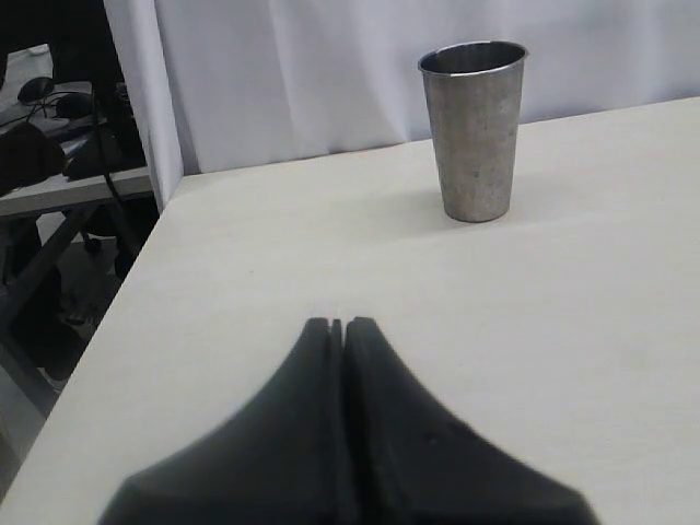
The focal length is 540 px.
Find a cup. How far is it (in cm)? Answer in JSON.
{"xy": [473, 81], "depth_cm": 42.2}
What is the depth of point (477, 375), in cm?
35.1
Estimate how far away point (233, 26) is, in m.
0.59
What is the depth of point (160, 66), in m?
0.61
